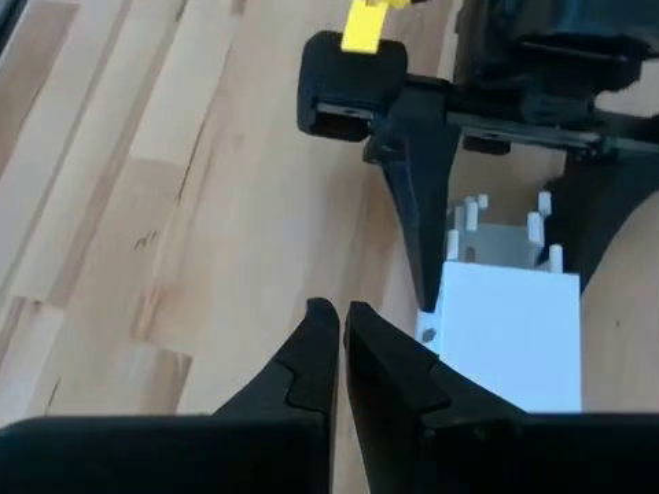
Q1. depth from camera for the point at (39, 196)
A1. The point at (39, 196) sits about 10.9 inches away.

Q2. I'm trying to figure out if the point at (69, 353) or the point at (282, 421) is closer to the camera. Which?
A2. The point at (282, 421), I think.

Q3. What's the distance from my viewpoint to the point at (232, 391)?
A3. Estimated at 8.9 inches.

